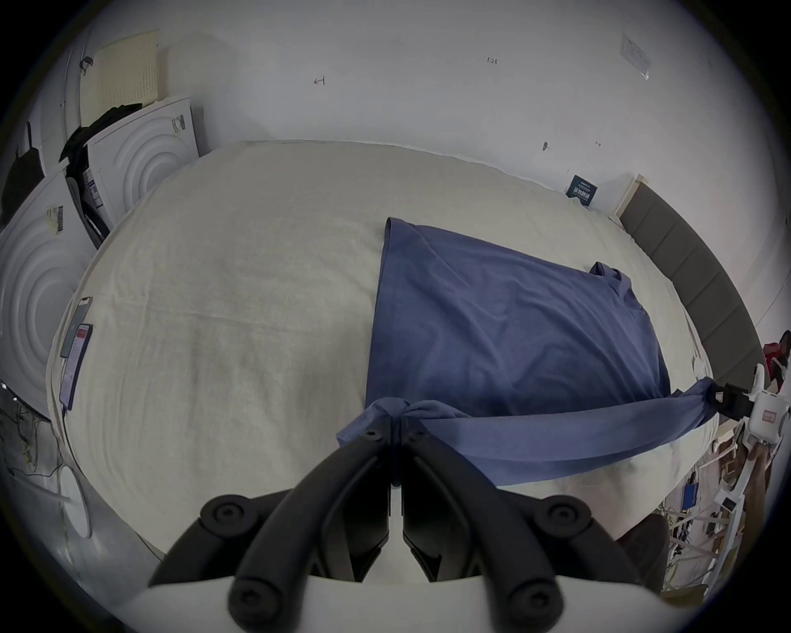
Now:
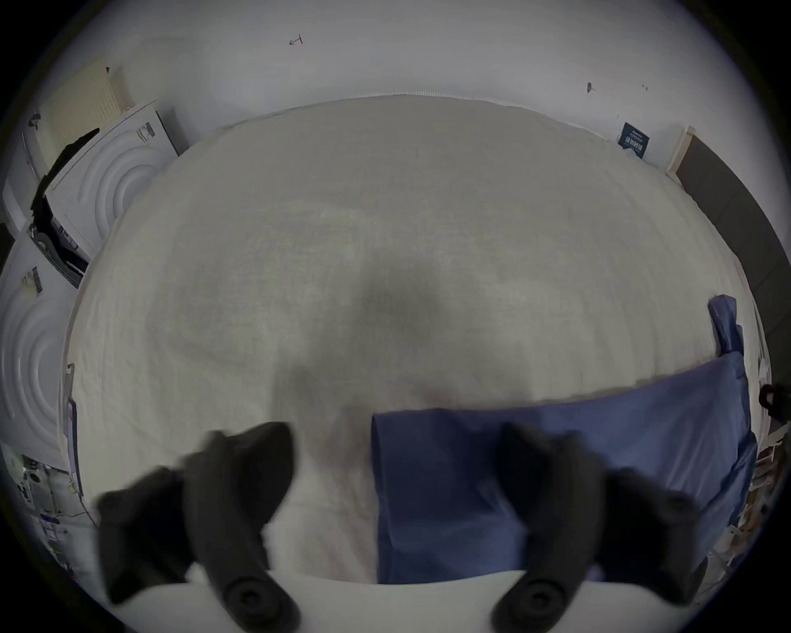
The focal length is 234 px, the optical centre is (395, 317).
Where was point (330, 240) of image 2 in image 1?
[341, 230]
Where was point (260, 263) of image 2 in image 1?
[304, 234]
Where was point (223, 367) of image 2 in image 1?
[282, 272]
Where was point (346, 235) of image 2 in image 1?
[349, 229]
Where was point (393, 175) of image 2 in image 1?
[376, 206]
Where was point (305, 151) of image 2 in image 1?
[325, 181]
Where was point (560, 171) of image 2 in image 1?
[481, 210]
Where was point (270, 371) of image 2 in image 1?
[309, 274]
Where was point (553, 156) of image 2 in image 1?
[482, 201]
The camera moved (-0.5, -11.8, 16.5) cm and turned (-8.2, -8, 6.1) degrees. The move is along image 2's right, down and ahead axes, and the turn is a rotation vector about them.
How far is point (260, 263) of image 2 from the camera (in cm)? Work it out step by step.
Match in image 1: (304, 234)
Lens distortion: too large to triangulate
Estimated depth ≈ 16.0 cm
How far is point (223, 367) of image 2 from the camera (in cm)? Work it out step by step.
Match in image 1: (282, 272)
Lens distortion: too large to triangulate
Estimated depth ≈ 12.4 cm
